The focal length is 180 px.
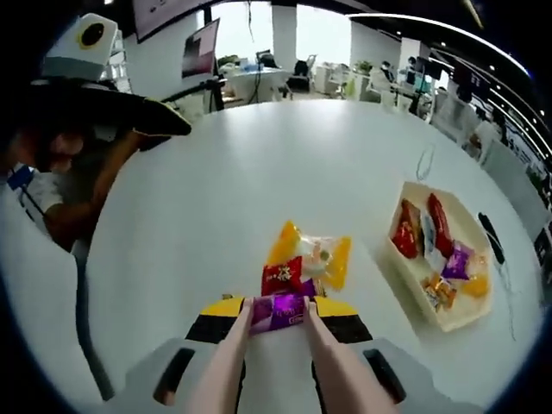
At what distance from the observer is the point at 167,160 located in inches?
12.03

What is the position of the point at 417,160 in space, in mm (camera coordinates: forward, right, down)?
(314, 312, -120)

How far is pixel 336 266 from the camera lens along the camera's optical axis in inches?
6.23

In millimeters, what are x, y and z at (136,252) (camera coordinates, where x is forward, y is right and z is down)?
(173, -178, 48)

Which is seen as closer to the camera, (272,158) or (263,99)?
(272,158)

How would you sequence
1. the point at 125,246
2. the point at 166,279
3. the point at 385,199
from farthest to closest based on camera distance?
1. the point at 385,199
2. the point at 125,246
3. the point at 166,279

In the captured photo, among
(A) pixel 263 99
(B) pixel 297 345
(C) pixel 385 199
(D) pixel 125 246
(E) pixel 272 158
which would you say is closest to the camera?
(B) pixel 297 345

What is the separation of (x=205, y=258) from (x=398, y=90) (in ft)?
11.95

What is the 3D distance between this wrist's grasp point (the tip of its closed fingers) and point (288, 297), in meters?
0.01

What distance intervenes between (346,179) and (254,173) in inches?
5.42

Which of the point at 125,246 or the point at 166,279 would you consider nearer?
the point at 166,279

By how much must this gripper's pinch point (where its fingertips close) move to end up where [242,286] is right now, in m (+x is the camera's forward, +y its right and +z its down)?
(0.028, -0.045, 0.012)

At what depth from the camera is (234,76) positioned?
1.44 metres

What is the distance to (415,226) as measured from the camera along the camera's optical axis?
174 mm

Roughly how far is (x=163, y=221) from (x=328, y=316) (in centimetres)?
22.2

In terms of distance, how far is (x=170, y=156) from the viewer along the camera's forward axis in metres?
0.32

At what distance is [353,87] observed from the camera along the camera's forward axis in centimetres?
279.9

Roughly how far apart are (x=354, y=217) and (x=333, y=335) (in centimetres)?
17.0

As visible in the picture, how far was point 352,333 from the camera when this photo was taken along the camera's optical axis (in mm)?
61

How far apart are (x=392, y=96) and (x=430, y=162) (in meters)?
0.44

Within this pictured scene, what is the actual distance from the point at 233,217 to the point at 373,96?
153.11 inches

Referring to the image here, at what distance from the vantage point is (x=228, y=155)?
0.30m

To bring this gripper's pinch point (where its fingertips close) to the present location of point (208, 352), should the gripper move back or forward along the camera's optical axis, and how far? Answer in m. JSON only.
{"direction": "back", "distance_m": 0.080}

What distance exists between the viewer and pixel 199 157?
0.30m

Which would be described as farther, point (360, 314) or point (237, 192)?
point (237, 192)

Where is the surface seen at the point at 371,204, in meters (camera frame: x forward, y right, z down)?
(0.223, 0.124, -0.012)

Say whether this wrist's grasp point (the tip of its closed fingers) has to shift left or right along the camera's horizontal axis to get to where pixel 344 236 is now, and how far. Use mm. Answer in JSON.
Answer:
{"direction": "right", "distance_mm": 61}
